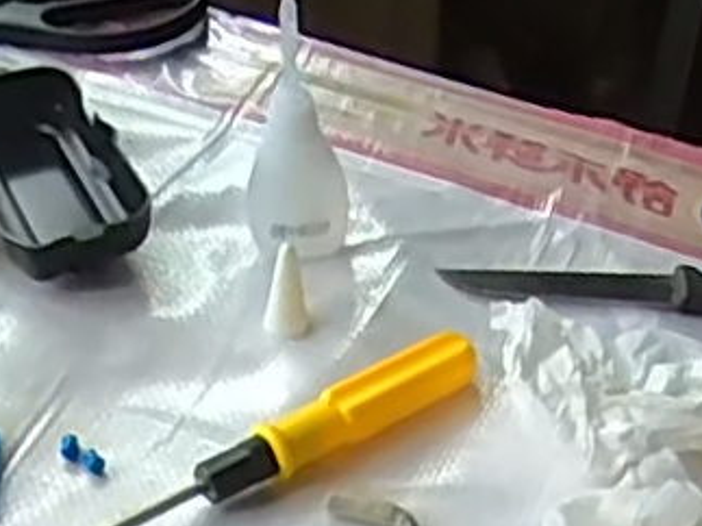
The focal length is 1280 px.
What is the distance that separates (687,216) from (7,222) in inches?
10.29

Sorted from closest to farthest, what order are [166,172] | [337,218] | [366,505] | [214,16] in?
[366,505]
[337,218]
[166,172]
[214,16]

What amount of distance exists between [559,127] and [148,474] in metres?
0.259

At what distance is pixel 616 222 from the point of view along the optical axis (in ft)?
1.642

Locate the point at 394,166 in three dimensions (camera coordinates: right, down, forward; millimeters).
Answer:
(18, -40, 531)

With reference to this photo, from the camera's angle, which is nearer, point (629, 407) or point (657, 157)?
point (629, 407)

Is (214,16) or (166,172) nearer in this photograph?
(166,172)

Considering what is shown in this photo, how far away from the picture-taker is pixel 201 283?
46.2cm

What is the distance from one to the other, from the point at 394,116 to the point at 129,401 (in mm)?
199

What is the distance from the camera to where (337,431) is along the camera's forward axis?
1.278 ft

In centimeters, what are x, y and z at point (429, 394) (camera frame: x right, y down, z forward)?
(2.5, 4.2, 40.6)

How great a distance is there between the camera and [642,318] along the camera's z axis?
444 millimetres

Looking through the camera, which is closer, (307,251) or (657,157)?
(307,251)

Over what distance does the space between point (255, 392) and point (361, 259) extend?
74 millimetres

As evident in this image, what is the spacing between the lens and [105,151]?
48.0 centimetres

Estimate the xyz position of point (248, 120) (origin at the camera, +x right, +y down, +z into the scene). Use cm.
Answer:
(-4.3, -6.0, 54.7)

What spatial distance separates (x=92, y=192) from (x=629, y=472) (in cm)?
23.0

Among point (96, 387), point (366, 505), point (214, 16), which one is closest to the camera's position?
point (366, 505)

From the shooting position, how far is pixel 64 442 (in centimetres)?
39.3

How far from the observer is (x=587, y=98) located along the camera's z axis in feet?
7.938

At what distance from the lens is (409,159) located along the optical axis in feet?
1.738

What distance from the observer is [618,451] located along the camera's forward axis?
374mm

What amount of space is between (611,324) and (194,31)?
0.253m
